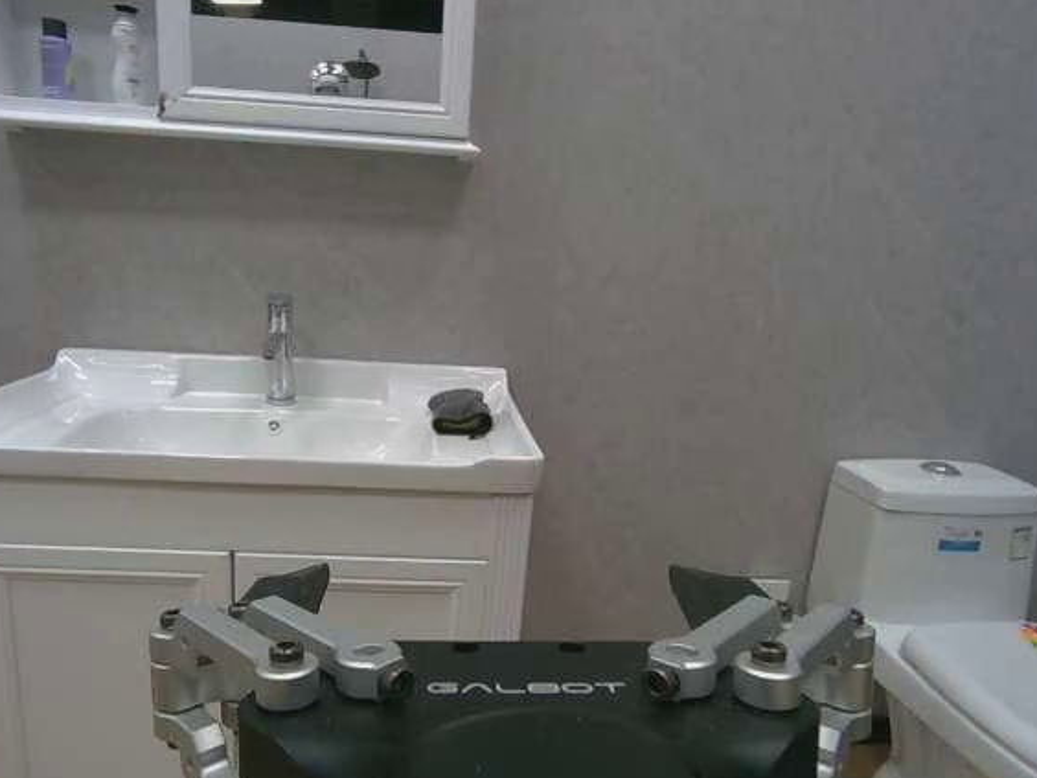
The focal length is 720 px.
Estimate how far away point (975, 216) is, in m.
1.342
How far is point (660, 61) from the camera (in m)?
1.239
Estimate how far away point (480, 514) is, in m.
0.923
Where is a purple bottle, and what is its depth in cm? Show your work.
Position in the image: (56, 41)
Edge pixels: (56, 19), (56, 98)
Size in pixels = 98 - 19 = 79 px
Actual size ≈ 11.8 cm
Distance from the camera = focal length × actual size / size in pixels = 720 × 11.8 / 79 = 107.5 cm
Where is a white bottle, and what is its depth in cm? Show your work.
Position in the image: (125, 32)
Edge pixels: (125, 4), (128, 101)
Size in pixels = √((128 - 125)² + (101 - 4)²) = 97 px
Actual size ≈ 16.3 cm
Distance from the camera = focal length × actual size / size in pixels = 720 × 16.3 / 97 = 121.0 cm
